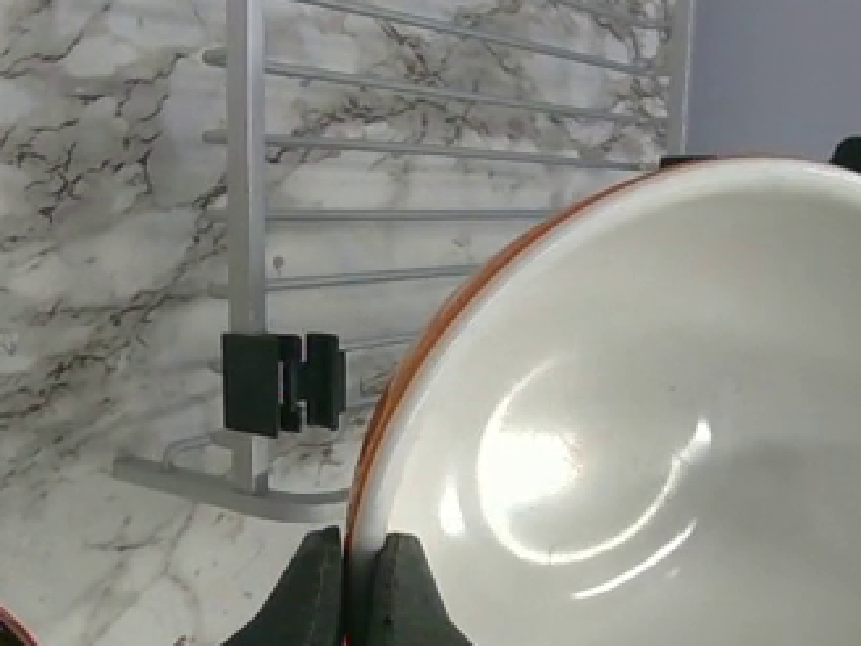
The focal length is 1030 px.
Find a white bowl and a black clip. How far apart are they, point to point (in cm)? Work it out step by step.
White bowl: at (686, 450), depth ≈ 19.1 cm
Black clip: at (284, 379), depth ≈ 30.8 cm
Difference across the image ≈ 9.1 cm
Depth difference = 30.8 - 19.1 = 11.7 cm
Total distance = √(difference across the image² + depth difference²) = √(9.1² + 11.7²) = 14.8 cm
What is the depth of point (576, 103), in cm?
56.6
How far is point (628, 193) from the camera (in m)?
0.138
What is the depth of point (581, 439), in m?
0.184
